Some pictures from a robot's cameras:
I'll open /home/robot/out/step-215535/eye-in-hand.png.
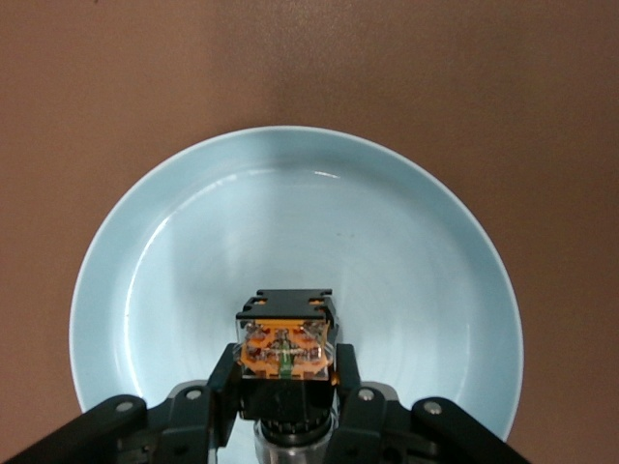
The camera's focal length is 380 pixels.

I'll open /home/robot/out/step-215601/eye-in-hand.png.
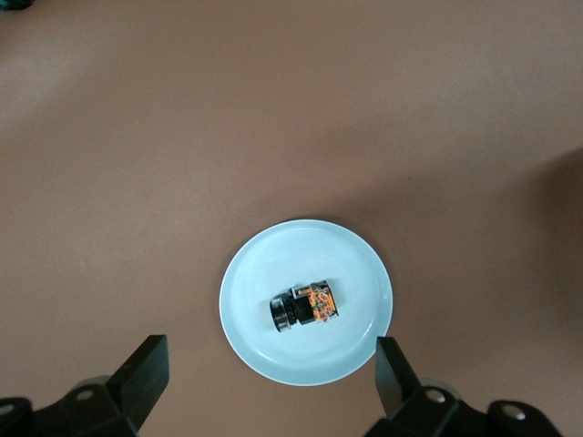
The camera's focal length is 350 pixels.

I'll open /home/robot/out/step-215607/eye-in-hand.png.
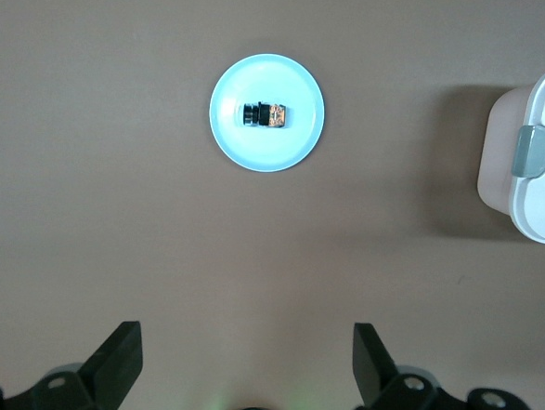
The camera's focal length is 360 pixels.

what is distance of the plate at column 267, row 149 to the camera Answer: The depth is 60.5 cm.
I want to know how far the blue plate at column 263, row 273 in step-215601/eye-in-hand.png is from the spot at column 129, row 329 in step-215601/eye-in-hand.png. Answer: Looks like 16.6 cm.
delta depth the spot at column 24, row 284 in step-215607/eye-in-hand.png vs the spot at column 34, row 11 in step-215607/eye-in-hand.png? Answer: Roughly 9.1 cm farther from the camera.
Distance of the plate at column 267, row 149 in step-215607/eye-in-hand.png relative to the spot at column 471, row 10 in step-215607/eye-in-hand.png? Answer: 38.5 cm or so.
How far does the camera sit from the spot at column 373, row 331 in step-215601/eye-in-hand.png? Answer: 39.3 cm or so.
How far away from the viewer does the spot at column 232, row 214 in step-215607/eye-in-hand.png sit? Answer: About 63.2 cm from the camera.
